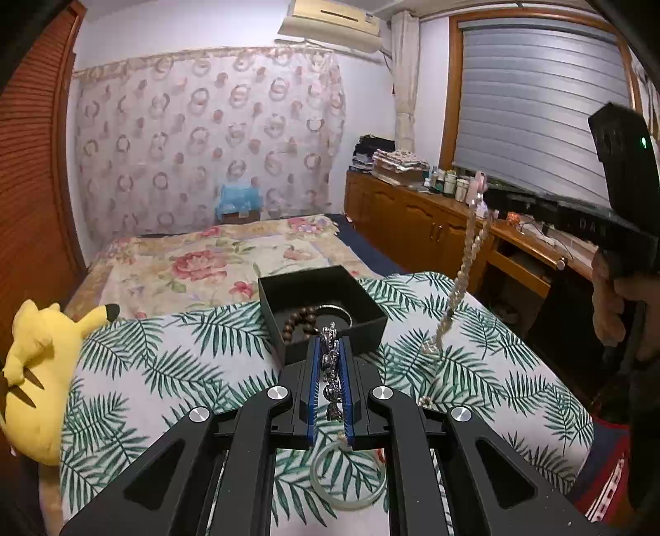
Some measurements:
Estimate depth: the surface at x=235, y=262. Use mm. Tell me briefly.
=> The surface at x=235, y=262 sits 1055 mm from the camera.
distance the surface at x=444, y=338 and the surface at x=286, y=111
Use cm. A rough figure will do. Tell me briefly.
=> The surface at x=444, y=338 and the surface at x=286, y=111 sit about 206 cm from each other.
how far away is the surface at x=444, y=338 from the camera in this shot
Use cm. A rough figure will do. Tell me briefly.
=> Along the camera's viewing axis, the surface at x=444, y=338 is 35 cm out.
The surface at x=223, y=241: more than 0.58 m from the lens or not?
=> yes
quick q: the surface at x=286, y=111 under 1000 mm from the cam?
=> no
